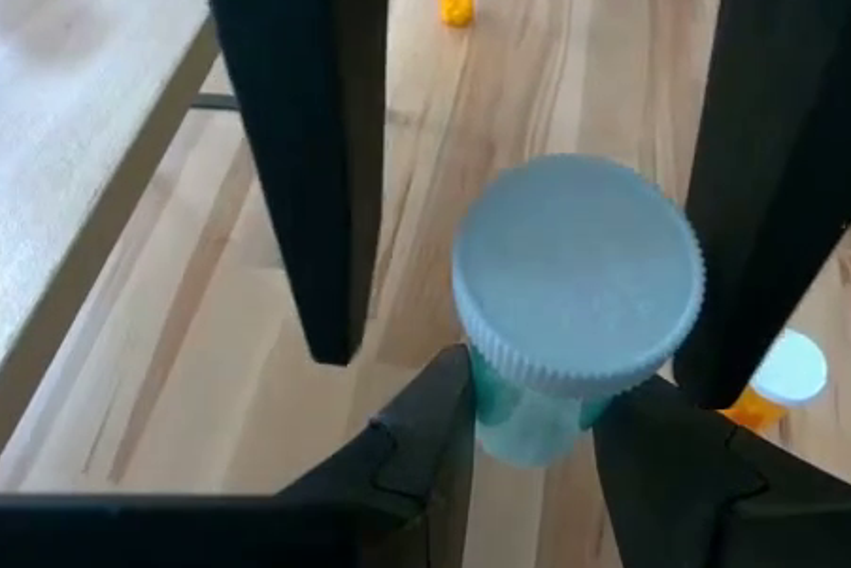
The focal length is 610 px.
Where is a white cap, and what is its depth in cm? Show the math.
Position in the image: (578, 255)
Opposite edges: (487, 189), (661, 363)
Span in pixels = √((661 - 487)² + (363 - 189)²) = 246 px
Physical span ≈ 2.8 cm
Depth = focal length · physical span / span in pixels = 610 · 2.8 / 246 = 6.9 cm
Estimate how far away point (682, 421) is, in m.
0.077
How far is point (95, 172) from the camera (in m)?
0.155
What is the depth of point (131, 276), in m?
0.316
